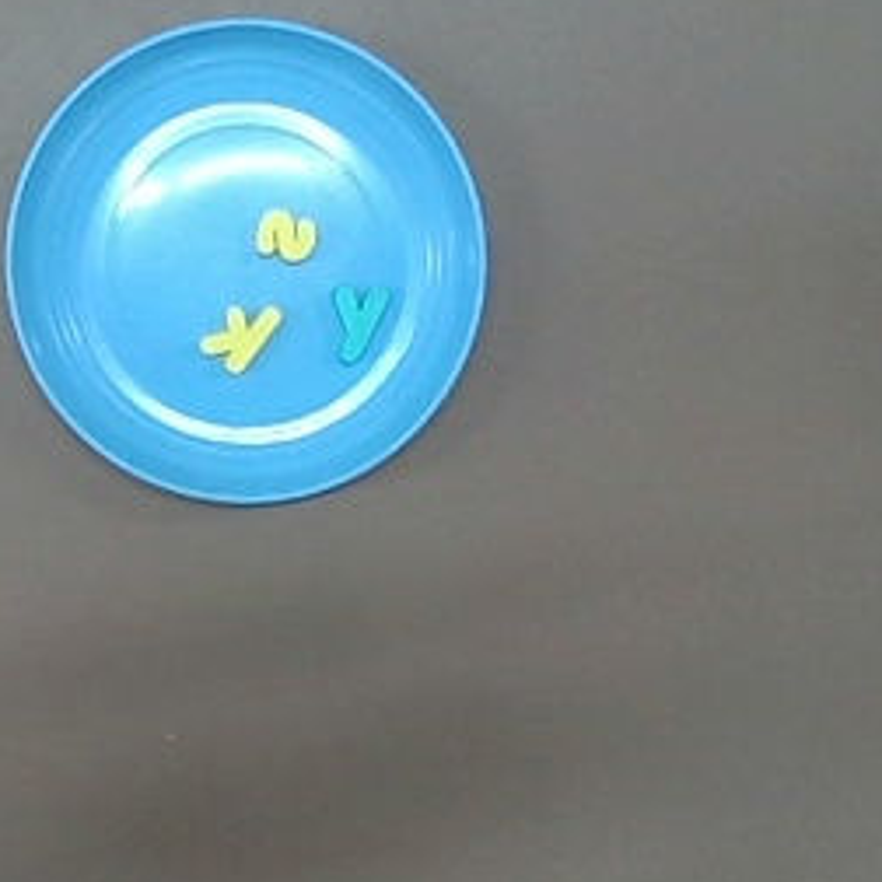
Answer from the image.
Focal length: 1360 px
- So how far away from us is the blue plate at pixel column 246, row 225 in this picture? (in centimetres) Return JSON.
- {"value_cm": 57.3}
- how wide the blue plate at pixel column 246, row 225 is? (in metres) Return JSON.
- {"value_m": 0.197}
